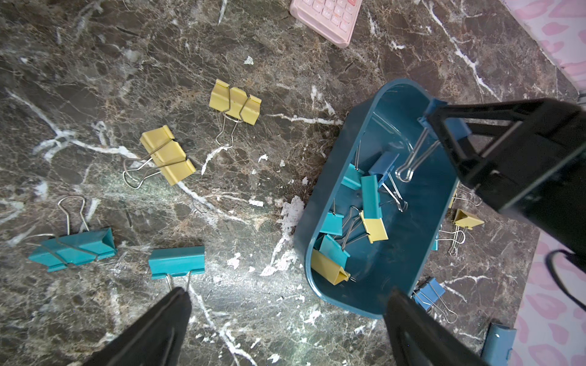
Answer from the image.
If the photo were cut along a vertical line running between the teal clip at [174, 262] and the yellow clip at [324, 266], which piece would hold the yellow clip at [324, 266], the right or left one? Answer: right
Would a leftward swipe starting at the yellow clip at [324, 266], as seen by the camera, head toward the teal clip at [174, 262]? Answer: yes
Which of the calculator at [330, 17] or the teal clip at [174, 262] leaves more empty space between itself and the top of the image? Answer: the teal clip
